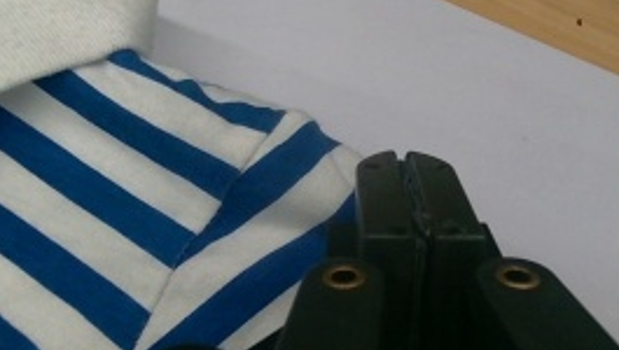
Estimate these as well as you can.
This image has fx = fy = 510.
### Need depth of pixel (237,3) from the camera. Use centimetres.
20.0 centimetres

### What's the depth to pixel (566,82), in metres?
0.206 metres

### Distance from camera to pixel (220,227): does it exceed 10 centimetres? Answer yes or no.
Yes

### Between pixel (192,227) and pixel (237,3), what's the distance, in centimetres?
10.6 centimetres

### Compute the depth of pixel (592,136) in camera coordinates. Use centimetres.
19.3 centimetres

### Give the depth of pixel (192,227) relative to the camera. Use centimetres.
13.1 centimetres

